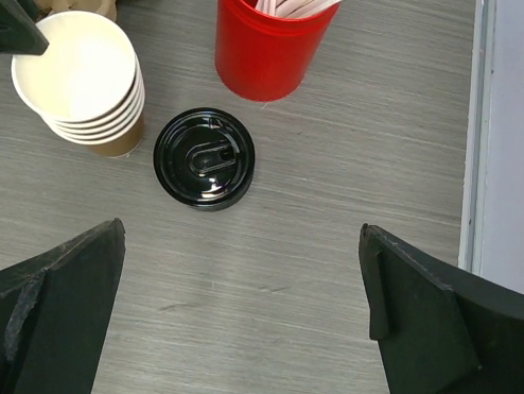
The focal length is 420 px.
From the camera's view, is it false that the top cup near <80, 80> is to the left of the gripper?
no
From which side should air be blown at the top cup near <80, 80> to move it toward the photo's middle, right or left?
left
